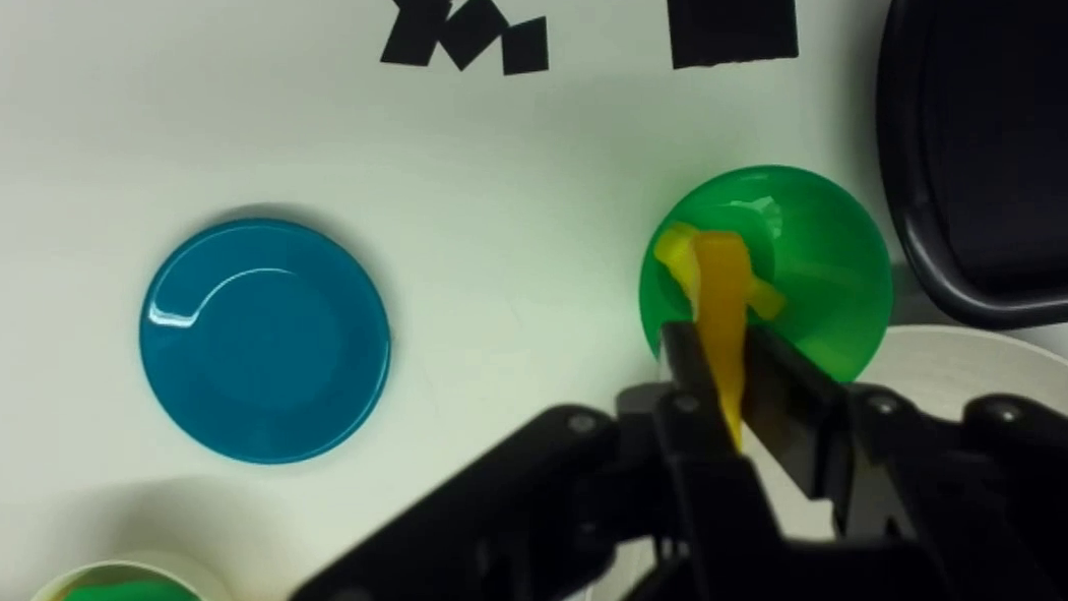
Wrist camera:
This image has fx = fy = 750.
Would turning the camera to the right make the small white bowl located at (x=218, y=591) drift toward the edge of the frame? -> yes
To make the centring error on the green cup worse, should the camera be rotated right or left? -> left
